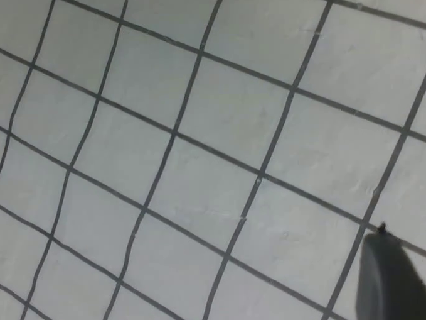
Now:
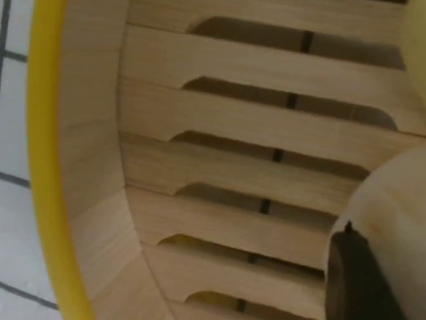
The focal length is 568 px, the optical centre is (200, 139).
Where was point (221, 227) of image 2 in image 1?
out of view
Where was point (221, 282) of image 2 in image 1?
out of view
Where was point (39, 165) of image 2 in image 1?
out of view
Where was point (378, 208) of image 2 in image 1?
out of view
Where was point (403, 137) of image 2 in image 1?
out of view
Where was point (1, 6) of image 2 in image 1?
out of view
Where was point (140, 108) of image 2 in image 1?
out of view
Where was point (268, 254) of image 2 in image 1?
out of view
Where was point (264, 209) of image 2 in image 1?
out of view
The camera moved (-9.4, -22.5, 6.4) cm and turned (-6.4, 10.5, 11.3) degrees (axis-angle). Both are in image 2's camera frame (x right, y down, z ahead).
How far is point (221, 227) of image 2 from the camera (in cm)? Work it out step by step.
In image 1: out of view, so can't triangulate
Depth by eye ≈ 14.9 cm
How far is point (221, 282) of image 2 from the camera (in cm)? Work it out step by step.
In image 1: out of view, so can't triangulate
Depth by eye ≈ 15.1 cm
